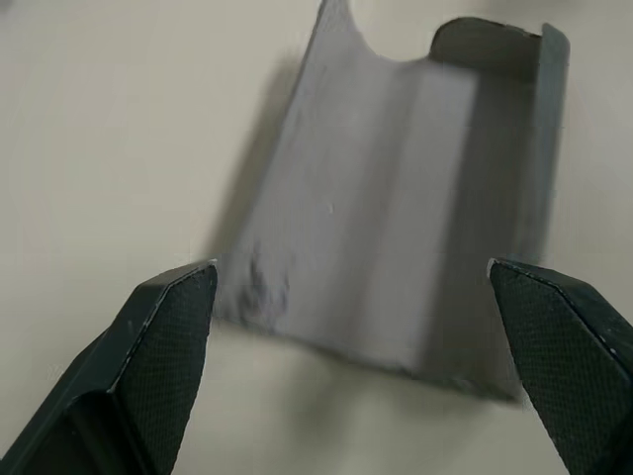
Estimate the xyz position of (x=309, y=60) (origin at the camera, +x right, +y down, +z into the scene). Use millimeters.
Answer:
(-2, -78, 171)

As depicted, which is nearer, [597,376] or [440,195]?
[597,376]

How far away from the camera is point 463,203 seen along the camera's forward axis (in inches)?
6.47

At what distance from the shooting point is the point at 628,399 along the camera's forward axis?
0.182 ft

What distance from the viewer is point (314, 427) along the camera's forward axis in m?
0.139

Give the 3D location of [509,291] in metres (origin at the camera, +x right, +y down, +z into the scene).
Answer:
(0.046, 0.012, 0.091)

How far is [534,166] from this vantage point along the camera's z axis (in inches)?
5.63

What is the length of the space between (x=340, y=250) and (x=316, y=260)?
11 millimetres

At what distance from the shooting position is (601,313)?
6.7 cm

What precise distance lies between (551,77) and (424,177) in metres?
0.061

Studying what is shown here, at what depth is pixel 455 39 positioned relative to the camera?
0.577 feet

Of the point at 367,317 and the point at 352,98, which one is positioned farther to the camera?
the point at 352,98

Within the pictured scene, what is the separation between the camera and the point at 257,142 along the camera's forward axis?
19.0 cm

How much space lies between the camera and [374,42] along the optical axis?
0.671ft

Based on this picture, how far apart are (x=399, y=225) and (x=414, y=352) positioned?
0.052m

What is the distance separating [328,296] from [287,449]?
5.7cm

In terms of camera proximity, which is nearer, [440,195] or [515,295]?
[515,295]

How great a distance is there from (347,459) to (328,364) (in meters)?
0.033

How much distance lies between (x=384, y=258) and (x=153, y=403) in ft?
0.365

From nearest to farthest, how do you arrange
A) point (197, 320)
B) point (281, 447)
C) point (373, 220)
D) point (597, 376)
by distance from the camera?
point (597, 376), point (197, 320), point (281, 447), point (373, 220)

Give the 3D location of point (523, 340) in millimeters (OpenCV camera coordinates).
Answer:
(45, 22, 84)

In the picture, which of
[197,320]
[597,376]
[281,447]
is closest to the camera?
[597,376]

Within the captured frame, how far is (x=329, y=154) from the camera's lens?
18.3 cm
